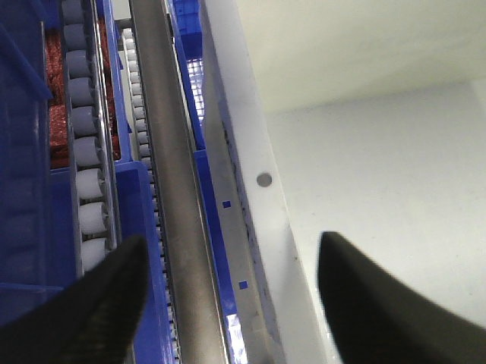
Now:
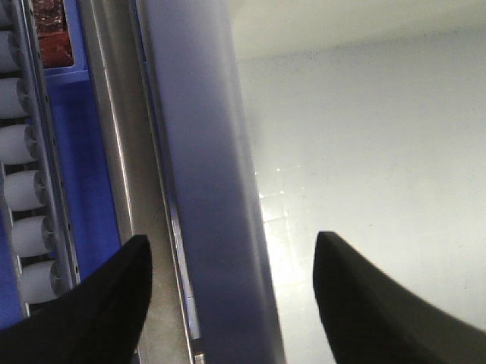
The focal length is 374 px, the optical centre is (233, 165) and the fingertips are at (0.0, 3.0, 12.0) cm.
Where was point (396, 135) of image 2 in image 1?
[384, 165]
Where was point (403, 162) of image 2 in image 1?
[393, 186]
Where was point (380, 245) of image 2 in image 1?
[384, 254]
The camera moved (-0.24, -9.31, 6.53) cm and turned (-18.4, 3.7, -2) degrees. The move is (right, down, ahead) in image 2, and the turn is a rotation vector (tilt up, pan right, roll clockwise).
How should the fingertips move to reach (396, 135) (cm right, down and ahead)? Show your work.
Match in image 1: (384, 165)
Lens distortion: small
With the camera's turn undone = (384, 165) rotated by (18.4, -3.7, 2) degrees = (365, 47)
Shift in y = 47 − 135 = -88 px
Pixels from centre = 47 − 165 = -118 px
Depth = (focal length × move down − pixels from centre × move ahead) ÷ shift = (374 × (-9.31) − (-118) × 6.53) ÷ (-88) = (-3481.94 − (-770.54)) ÷ (-88) = -2711.4 ÷ (-88) = 30.8 cm
Right of the camera = (x − centre x) × depth ÷ focal length = (396 − 233) × 30.8 ÷ 374 = 13.4 cm
Down from the camera = (y − centre y) × depth ÷ focal length = (135 − 165) × 30.8 ÷ 374 = -2.5 cm
From the fingertips = (right, down, depth) − fingertips = (13.4, -2.5, 30.8) − (0.0, 3.0, 12.0) = (13.4, -5.5, 18.8) cm
Would the fingertips close on that exact spot? no
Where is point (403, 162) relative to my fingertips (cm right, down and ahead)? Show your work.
Match in image 1: (393, 186)
Lens distortion: small
With the camera's turn undone = (393, 186) rotated by (18.4, -3.7, 2) degrees = (371, 70)
Shift in y = 70 − 162 = -92 px
Pixels from centre = 70 − 165 = -95 px
Depth = (focal length × move down − pixels from centre × move ahead) ÷ shift = (374 × (-9.31) − (-95) × 6.53) ÷ (-92) = (-3481.94 − (-620.35)) ÷ (-92) = -2861.59 ÷ (-92) = 31.1 cm
Right of the camera = (x − centre x) × depth ÷ focal length = (403 − 233) × 31.1 ÷ 374 = 14.1 cm
Down from the camera = (y − centre y) × depth ÷ focal length = (162 − 165) × 31.1 ÷ 374 = -0.2 cm
From the fingertips = (right, down, depth) − fingertips = (14.1, -0.2, 31.1) − (0.0, 3.0, 12.0) = (14.1, -3.2, 19.1) cm
Would the fingertips close on that exact spot? no
